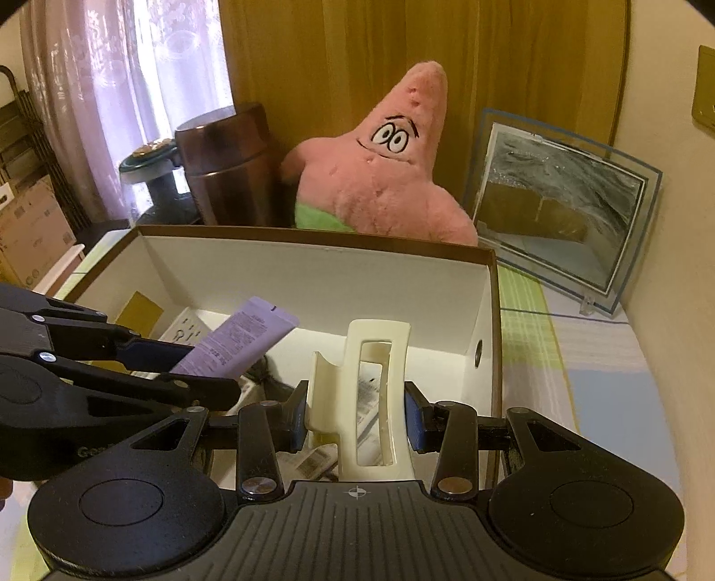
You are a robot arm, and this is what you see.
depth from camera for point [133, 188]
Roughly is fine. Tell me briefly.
14 inches, roughly.

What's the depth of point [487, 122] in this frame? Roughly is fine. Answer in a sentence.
The camera is 12 inches from point [487, 122].

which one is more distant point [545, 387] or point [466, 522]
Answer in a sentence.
Point [545, 387] is farther.

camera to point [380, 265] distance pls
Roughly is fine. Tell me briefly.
Depth: 10 inches.

